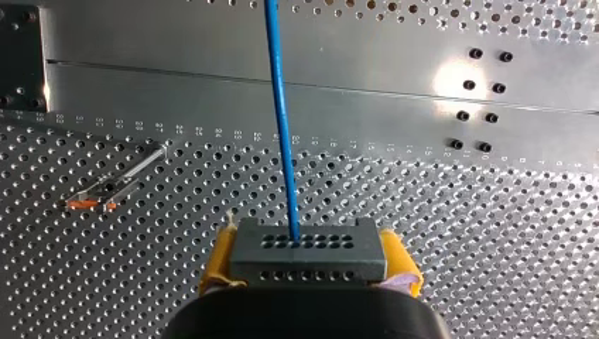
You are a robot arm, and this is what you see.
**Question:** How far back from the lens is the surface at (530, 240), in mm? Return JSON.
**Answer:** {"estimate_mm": 478}

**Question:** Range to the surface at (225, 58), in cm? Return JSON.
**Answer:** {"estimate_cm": 41.5}

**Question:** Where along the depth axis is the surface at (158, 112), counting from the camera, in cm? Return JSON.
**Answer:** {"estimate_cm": 43.0}

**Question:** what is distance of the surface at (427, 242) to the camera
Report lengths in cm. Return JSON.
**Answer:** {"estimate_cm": 47.8}

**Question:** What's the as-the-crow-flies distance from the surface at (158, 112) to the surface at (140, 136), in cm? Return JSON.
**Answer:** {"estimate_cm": 3.2}

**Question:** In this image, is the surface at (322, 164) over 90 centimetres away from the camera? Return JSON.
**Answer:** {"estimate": false}

